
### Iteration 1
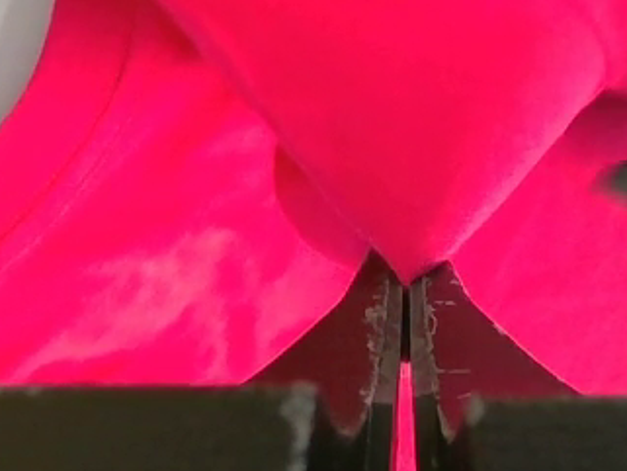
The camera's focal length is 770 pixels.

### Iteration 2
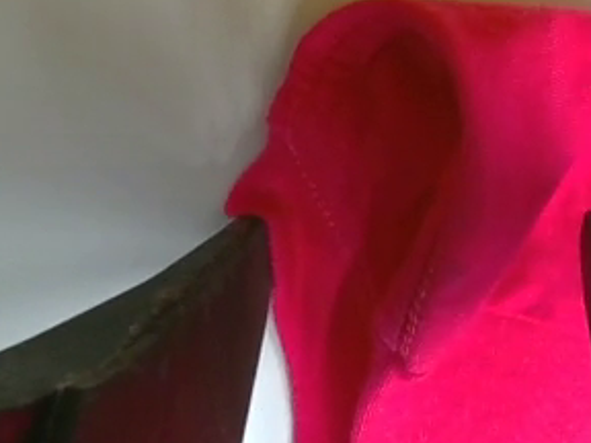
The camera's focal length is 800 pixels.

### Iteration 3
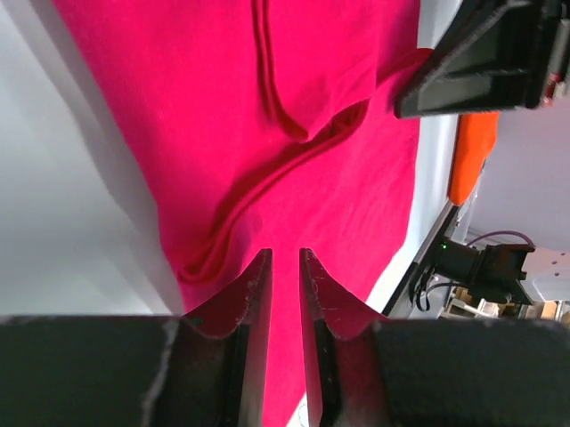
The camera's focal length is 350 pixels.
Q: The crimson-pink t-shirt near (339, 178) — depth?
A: 21.1 cm
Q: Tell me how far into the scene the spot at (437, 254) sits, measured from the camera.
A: 57.8 cm
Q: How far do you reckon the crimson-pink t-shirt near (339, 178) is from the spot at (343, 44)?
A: 7.4 cm
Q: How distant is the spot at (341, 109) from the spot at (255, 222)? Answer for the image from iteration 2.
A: 2.5 cm
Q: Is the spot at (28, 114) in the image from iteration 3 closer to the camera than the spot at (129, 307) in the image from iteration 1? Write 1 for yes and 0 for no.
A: 1
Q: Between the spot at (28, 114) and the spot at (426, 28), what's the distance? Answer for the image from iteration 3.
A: 28.9 cm
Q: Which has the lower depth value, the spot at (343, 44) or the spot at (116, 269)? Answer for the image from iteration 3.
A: the spot at (116, 269)
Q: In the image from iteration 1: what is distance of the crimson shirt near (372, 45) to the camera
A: 15.5 cm
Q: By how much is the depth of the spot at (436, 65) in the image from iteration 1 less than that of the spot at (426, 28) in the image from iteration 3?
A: 12.9 cm
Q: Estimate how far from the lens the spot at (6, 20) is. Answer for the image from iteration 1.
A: 19.6 cm
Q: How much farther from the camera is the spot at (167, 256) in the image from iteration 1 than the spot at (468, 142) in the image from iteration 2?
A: 11.1 cm
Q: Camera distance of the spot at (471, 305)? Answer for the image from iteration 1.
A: 10.6 cm
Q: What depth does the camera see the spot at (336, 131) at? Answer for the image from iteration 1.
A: 14.8 cm
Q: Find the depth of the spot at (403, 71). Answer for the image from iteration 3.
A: 22.9 cm
